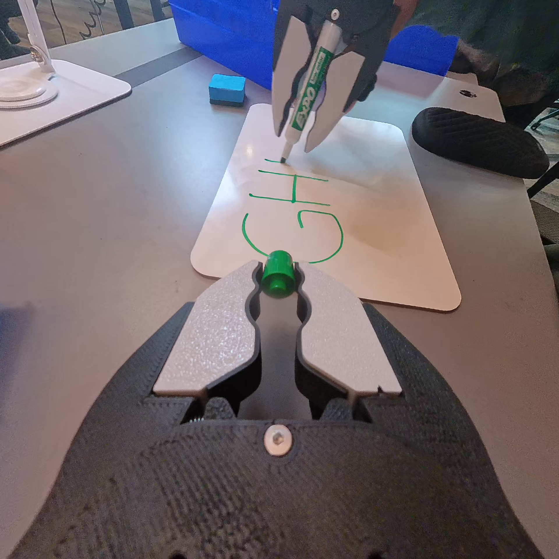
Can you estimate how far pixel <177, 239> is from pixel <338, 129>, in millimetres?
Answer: roughly 288 millimetres
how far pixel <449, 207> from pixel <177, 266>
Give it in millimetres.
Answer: Approximately 296 millimetres.
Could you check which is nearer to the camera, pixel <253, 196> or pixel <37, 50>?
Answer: Pixel <253, 196>, I think.
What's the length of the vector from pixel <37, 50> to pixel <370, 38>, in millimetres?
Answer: About 425 millimetres, straight-line.
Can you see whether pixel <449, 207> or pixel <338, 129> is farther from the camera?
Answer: Pixel <338, 129>, by depth.
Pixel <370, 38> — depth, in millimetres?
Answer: 192 millimetres, roughly.
